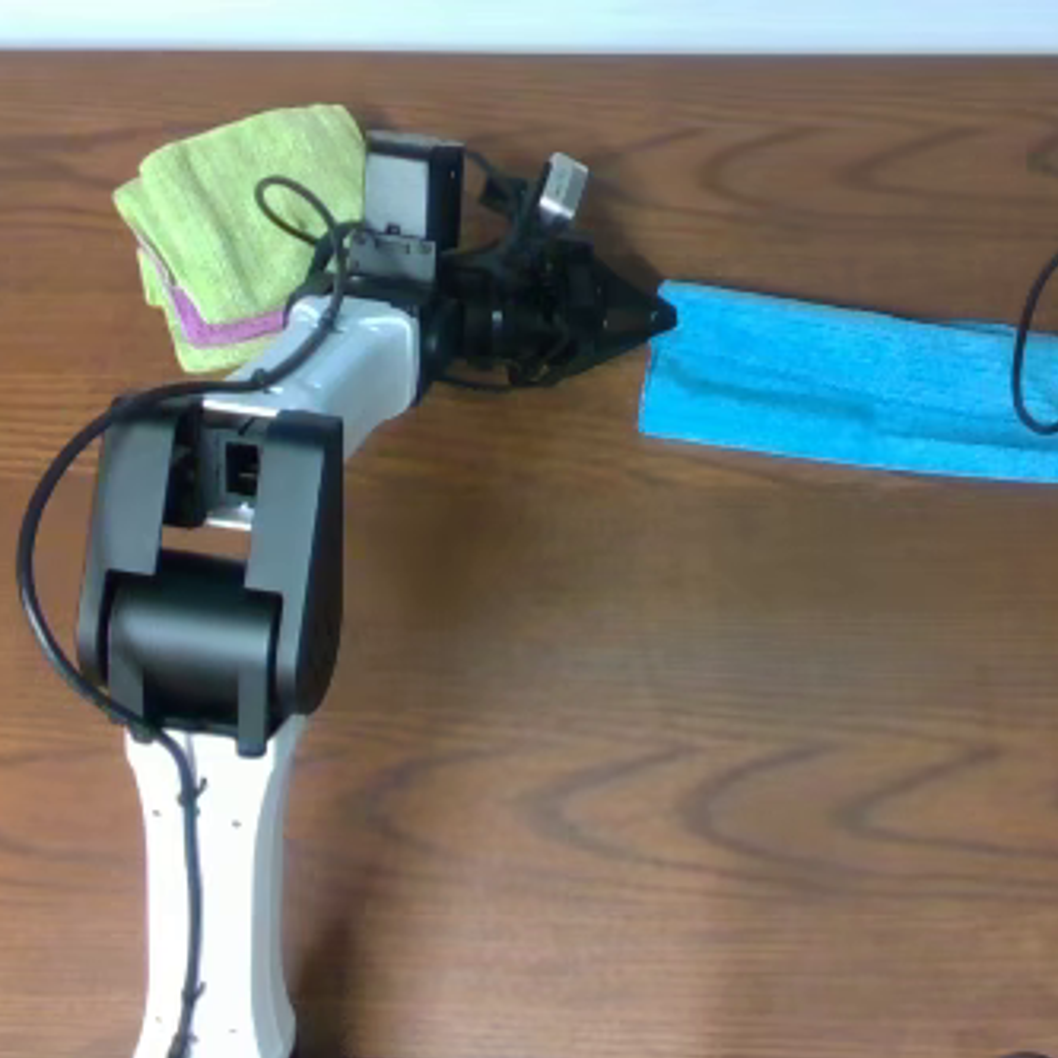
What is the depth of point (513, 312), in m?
0.875
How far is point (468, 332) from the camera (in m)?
0.867
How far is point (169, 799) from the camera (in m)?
0.610
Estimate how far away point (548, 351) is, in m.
0.891
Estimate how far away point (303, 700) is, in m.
0.597
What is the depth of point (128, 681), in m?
0.587
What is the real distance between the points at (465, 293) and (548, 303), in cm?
5.3
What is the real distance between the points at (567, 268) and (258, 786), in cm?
38.9
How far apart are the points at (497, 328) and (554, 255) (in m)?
0.056
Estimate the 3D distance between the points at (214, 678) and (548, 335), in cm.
37.5
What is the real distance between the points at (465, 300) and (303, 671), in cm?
33.8
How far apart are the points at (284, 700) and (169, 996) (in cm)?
16.5
